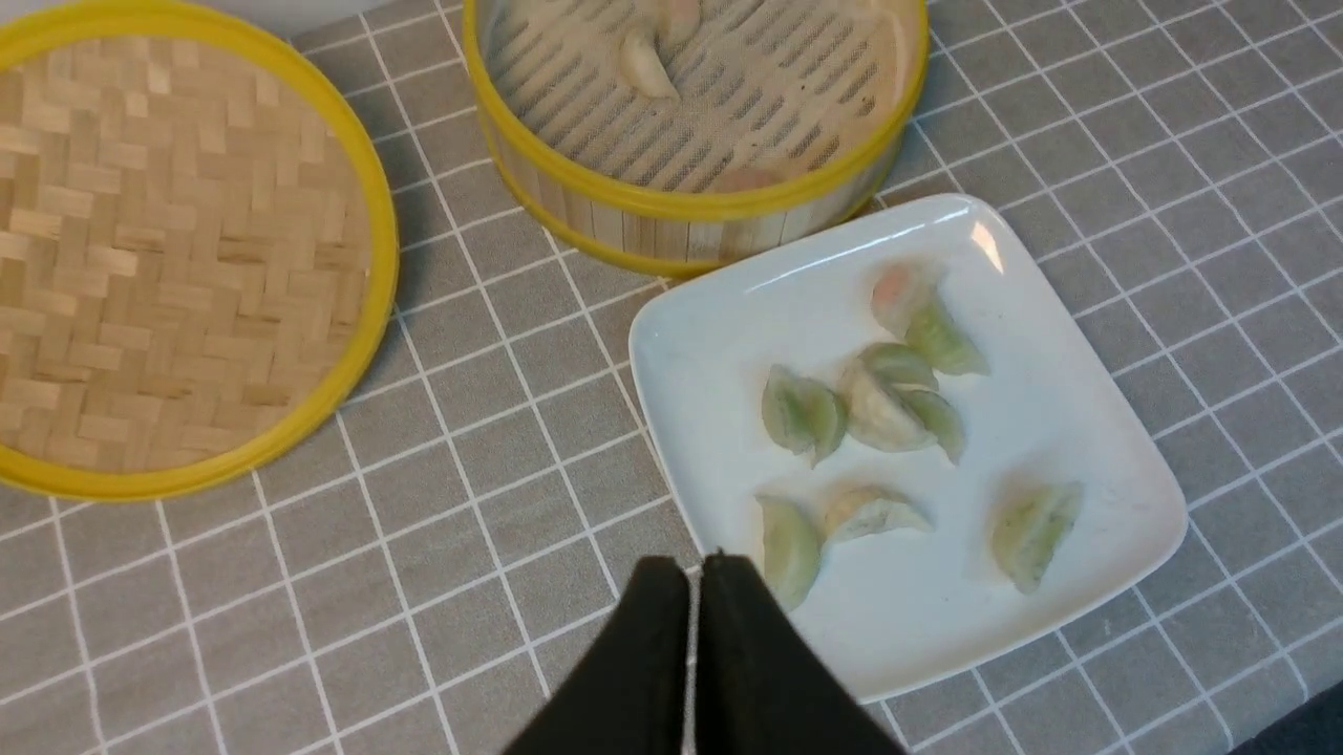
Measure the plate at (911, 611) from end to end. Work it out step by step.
Real span ≈ 23.6 cm
Endpoints: (803, 239), (1004, 652)
Apparent span = √((1004 − 803)² + (652 − 239)²) = 459 px
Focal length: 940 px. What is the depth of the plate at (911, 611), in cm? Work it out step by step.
Distance from the camera = focal length × real span / apparent span = 940 × 23.6 / 459 = 48.3 cm
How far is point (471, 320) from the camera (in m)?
0.52
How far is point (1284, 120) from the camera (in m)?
0.60
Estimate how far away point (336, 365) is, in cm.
49.0
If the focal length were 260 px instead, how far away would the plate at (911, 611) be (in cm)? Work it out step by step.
Distance from the camera = focal length × real span / apparent span = 260 × 23.6 / 459 = 13.4 cm
